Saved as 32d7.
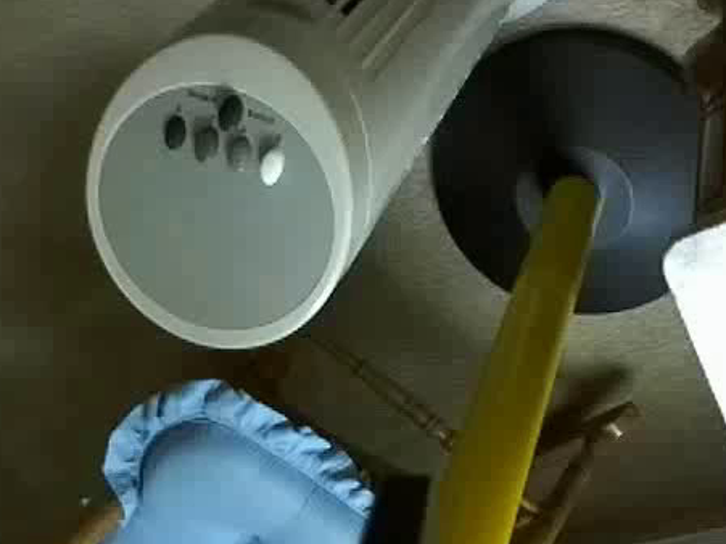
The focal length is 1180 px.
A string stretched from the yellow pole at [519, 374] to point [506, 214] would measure 41 cm.
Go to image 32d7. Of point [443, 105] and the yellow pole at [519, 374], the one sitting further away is the yellow pole at [519, 374].
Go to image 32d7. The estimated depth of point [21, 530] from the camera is 197 cm.
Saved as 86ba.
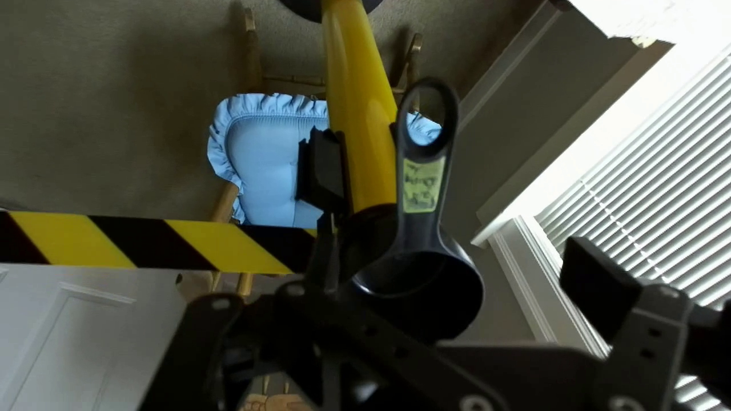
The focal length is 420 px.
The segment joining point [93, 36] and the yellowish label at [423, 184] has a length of 124 cm.
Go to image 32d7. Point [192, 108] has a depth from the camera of 64 cm.
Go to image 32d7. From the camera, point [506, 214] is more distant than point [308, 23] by 72 cm.
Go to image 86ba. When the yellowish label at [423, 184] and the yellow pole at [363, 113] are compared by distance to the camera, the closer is the yellowish label.
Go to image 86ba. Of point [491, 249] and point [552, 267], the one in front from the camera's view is point [552, 267].
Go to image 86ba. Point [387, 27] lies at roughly 116 cm from the camera.
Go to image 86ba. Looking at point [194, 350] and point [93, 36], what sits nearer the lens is point [194, 350].
